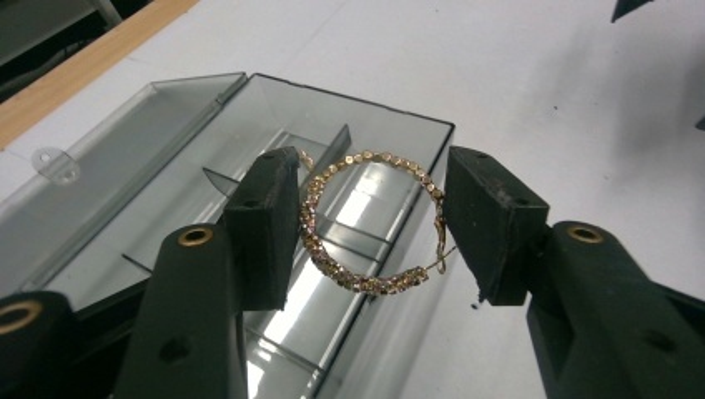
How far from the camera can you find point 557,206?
19.0 centimetres

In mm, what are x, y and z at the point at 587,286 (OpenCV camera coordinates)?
(39, 15, 60)

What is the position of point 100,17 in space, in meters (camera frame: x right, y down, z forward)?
(-1.052, -0.761, 1.490)

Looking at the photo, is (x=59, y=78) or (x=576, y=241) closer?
(x=576, y=241)

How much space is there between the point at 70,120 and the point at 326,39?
0.21m

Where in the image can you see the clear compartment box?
[125, 188]

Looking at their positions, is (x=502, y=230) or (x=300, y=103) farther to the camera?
(x=300, y=103)

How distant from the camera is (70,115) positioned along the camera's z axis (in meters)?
0.28

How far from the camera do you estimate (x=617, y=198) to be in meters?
0.19

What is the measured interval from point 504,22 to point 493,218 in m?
0.28

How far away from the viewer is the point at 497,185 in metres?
0.09

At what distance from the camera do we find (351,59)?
284 millimetres

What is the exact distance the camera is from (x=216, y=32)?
33.0cm

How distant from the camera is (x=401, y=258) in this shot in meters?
0.18

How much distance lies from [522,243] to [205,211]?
181mm

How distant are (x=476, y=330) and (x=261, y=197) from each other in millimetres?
123

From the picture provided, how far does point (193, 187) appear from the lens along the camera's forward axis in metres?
0.20

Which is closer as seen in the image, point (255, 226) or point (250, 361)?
point (255, 226)
